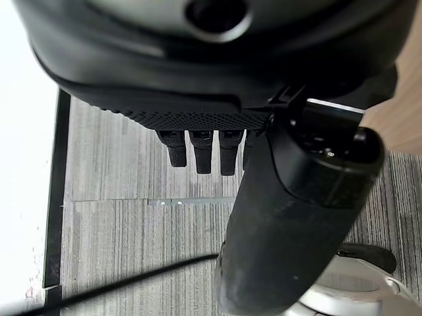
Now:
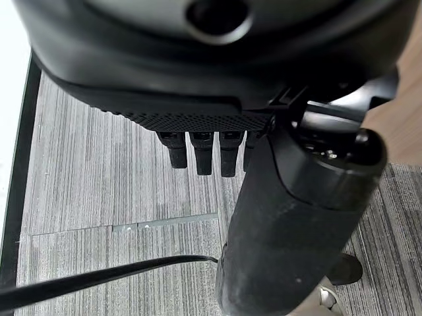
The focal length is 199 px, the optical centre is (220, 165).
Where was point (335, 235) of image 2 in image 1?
on the gripper
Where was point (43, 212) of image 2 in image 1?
[84, 181]
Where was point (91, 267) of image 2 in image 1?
[129, 235]
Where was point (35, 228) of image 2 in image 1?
[77, 194]
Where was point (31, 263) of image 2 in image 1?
[74, 225]
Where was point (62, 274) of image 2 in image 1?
[103, 238]
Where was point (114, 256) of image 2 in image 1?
[149, 227]
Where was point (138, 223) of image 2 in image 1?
[172, 199]
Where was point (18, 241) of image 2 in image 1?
[61, 206]
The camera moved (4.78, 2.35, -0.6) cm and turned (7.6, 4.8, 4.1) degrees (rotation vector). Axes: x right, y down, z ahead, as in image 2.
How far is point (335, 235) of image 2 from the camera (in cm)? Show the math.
In image 1: it moves with the camera, so can't triangulate
Estimated depth ~ 6.3 cm
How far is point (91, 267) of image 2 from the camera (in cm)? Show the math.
In image 1: (129, 235)
Lens distortion: small
Corrected for the turn = (129, 235) rotated by (-7.6, -4.8, -4.1) degrees = (108, 278)
Shift in x = 108 - 91 = 17 px
Pixels from centre = 108 - 220 = -112 px
Depth = (focal length * move right - pixels from centre * move ahead) / shift = (199 * 4.78 - (-112) * (-0.6)) / 17 = (951.22 - 67.2) / 17 = 884.02 / 17 = 52.0 cm
